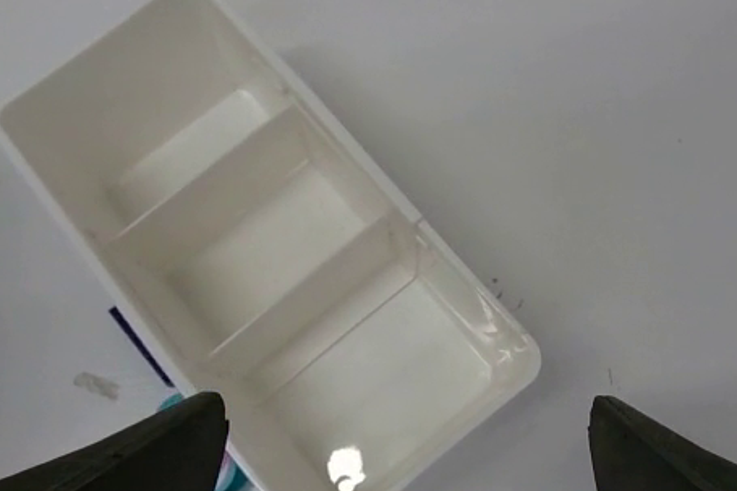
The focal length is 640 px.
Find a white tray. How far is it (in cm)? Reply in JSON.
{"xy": [182, 115], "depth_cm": 42.1}
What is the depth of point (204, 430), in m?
0.14
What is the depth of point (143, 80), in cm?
38.0
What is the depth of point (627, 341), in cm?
39.3
